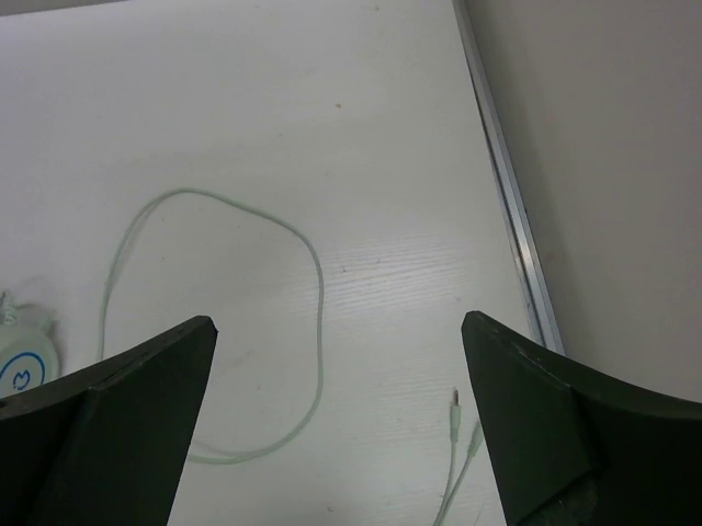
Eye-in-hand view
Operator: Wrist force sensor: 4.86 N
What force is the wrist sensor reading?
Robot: The wrist force sensor reads 4.86 N.
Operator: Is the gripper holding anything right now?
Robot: No, nothing
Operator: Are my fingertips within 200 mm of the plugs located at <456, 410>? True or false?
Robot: False.
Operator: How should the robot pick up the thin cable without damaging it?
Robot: Grip it gently and lift slowly, without yanking or sharply bending it.
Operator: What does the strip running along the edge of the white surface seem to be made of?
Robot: Shiny metal
